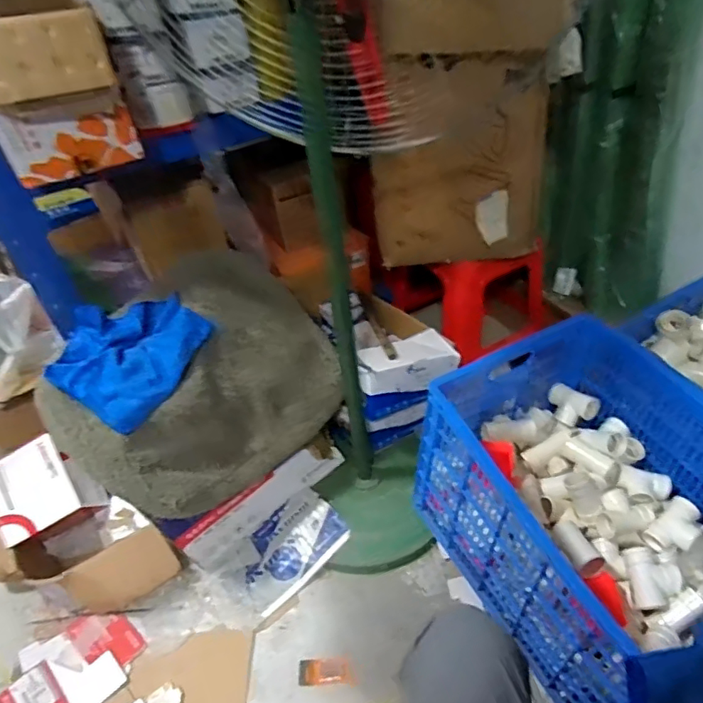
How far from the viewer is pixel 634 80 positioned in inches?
47.41

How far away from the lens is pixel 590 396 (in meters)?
1.23

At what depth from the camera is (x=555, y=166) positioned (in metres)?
1.42

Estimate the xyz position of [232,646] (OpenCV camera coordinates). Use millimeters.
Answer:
(-248, 619, 1122)

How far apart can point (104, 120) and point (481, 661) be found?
96.5 cm

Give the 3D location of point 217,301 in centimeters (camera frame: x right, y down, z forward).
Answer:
(-26.6, -9.5, 115.5)

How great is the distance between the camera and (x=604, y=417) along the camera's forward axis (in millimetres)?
1218

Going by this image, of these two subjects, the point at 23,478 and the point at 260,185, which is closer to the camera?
the point at 23,478

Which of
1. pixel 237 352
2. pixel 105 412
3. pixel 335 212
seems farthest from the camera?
pixel 237 352

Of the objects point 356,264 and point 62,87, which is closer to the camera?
point 62,87

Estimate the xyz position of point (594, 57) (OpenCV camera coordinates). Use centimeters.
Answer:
(54.8, -65.3, 124.3)

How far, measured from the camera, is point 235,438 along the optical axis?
114.1cm

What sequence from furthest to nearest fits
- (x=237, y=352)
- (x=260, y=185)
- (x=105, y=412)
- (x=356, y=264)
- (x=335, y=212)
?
1. (x=356, y=264)
2. (x=260, y=185)
3. (x=237, y=352)
4. (x=105, y=412)
5. (x=335, y=212)

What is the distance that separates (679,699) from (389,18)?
101.7 centimetres

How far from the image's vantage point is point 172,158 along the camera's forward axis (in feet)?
3.96

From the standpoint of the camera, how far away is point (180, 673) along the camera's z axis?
1098mm

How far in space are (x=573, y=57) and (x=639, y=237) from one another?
55.2cm

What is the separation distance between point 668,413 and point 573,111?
0.76 metres

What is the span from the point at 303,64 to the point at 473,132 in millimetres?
416

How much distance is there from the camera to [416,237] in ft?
4.05

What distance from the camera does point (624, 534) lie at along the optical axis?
1027mm

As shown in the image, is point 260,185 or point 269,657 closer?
point 269,657

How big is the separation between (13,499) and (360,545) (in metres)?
0.75
